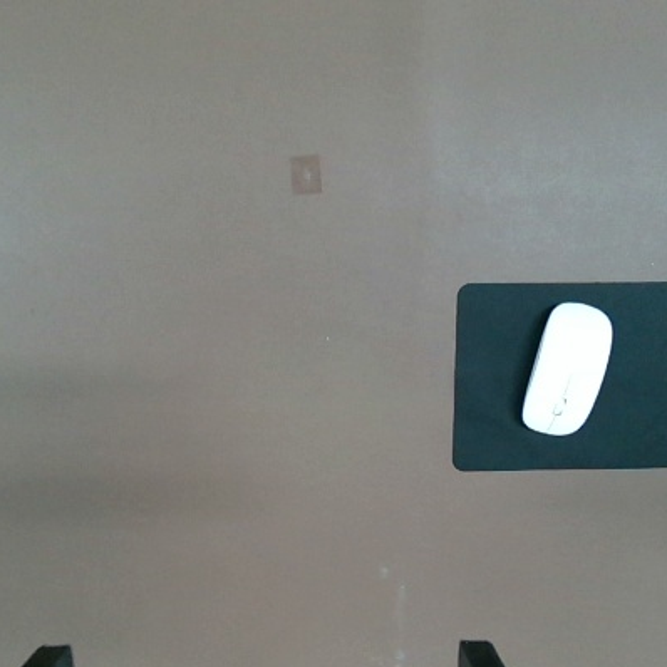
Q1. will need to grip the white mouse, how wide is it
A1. The white mouse: about 59 mm.

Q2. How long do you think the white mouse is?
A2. Looks like 113 mm.

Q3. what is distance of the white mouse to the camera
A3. Close to 528 mm.

